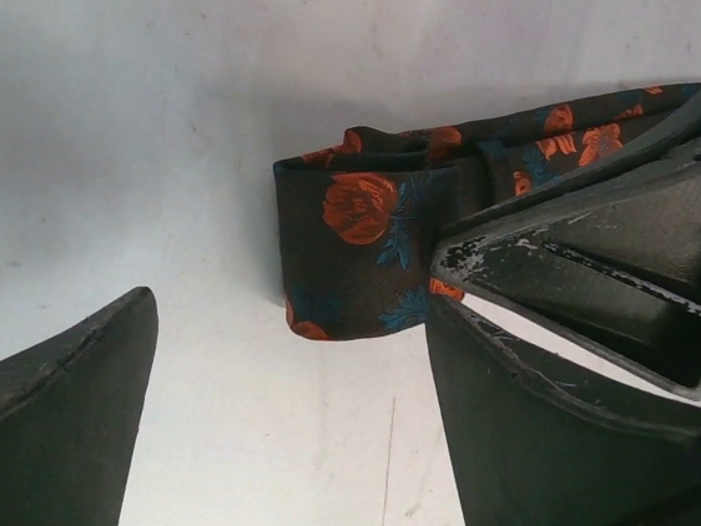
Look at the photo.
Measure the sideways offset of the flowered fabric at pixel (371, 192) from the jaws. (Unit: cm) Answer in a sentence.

Relative to the jaws, the side-to-side position of the flowered fabric is 2.5 centimetres right.

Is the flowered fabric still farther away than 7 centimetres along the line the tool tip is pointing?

no

